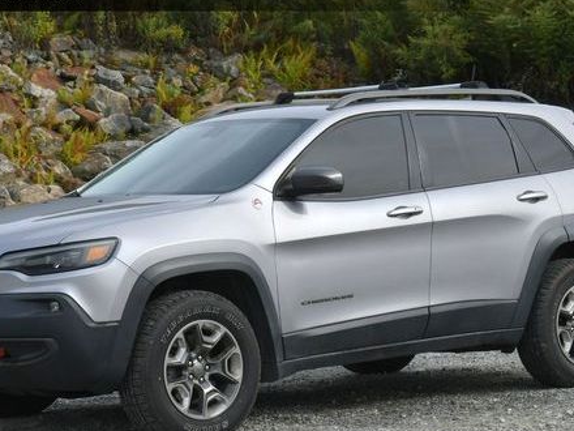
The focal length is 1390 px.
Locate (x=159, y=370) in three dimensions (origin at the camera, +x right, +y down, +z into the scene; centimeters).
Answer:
(-64, 78, 696)

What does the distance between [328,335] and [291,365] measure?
28cm

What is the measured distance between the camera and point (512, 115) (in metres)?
9.03

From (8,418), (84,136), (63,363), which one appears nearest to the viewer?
(63,363)

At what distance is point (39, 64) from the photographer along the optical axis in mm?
19810

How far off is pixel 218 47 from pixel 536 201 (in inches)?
507

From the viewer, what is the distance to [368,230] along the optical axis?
25.6ft

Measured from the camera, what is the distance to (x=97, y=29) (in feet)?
68.0

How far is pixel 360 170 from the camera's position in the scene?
26.4 ft

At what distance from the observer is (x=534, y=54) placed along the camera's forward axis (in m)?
19.9

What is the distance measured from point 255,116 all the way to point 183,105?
1144 cm

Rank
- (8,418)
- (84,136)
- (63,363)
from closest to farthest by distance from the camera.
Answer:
(63,363), (8,418), (84,136)

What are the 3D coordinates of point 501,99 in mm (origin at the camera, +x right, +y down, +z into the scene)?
(1537, -827, 9983)

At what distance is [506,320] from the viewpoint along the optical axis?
8543 mm

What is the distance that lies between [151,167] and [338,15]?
44.1 ft

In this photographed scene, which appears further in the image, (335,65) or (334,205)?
(335,65)

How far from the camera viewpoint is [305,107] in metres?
8.30

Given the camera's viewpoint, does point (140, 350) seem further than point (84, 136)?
No

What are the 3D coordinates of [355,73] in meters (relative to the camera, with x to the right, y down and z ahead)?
(1.03, -2.12, 20.88)

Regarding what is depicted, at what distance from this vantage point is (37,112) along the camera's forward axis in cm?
1874

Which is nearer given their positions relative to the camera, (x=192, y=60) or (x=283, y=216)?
(x=283, y=216)

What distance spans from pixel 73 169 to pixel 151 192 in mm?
10422

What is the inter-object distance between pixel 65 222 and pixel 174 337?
80 cm
